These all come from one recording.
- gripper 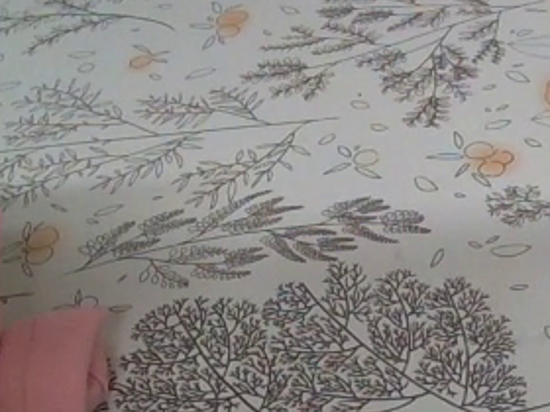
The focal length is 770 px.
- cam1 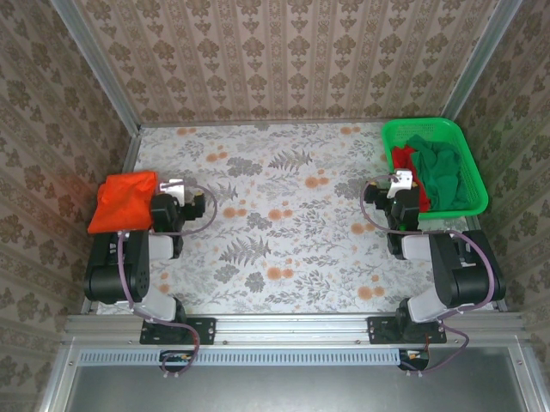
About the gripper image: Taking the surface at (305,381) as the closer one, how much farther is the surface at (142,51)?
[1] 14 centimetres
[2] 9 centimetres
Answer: 1
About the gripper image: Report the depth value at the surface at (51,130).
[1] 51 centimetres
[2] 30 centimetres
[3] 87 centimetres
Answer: 2
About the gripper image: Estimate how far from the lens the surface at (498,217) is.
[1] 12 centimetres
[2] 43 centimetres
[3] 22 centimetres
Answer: 3
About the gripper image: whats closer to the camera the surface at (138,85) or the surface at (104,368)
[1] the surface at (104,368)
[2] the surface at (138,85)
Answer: 1
